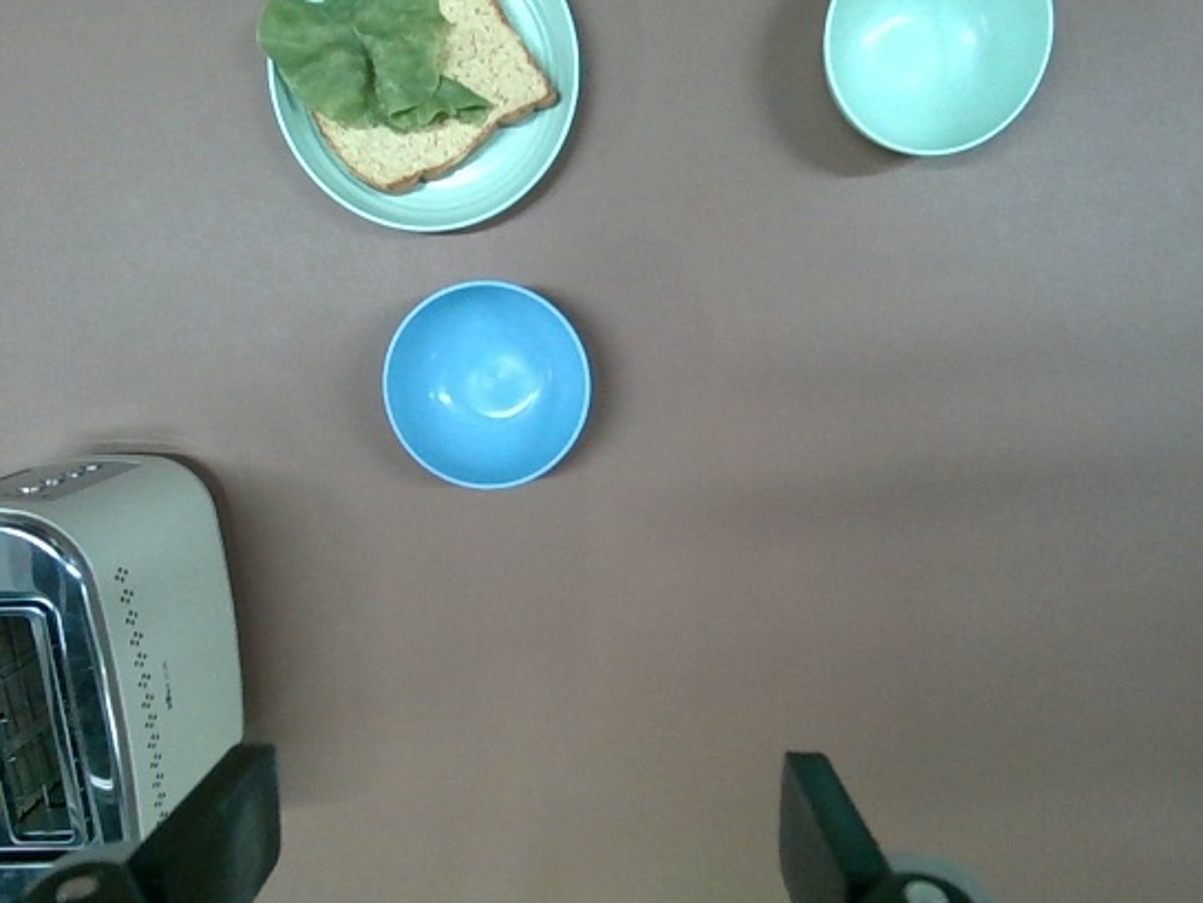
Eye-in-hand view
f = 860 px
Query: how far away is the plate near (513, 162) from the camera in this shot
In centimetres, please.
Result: 57.0 centimetres
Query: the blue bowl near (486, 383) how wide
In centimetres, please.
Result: 13.7 centimetres
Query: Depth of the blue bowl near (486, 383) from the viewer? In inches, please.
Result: 23.6 inches
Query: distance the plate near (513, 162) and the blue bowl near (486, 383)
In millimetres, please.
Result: 149 millimetres
